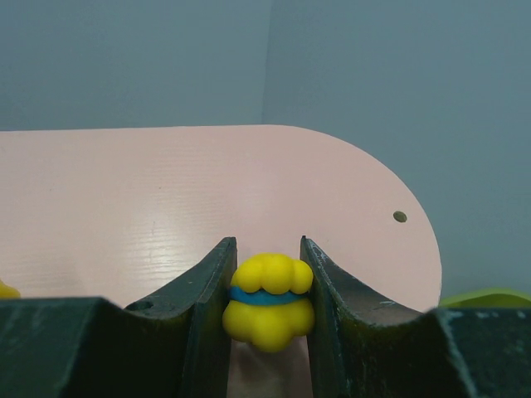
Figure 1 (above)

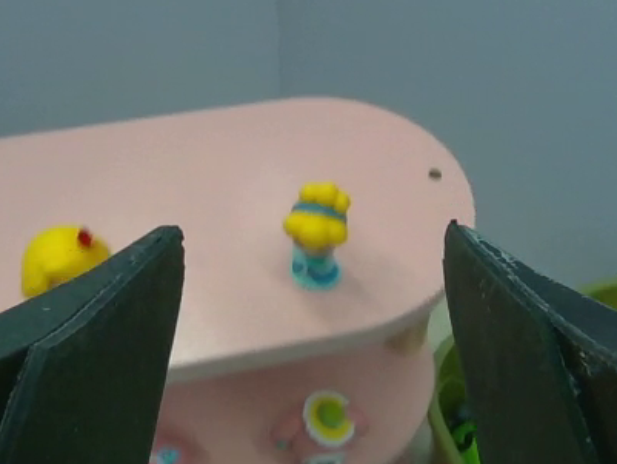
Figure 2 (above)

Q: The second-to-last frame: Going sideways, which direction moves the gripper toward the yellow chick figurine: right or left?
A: left
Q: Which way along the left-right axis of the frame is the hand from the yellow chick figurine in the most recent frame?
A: right
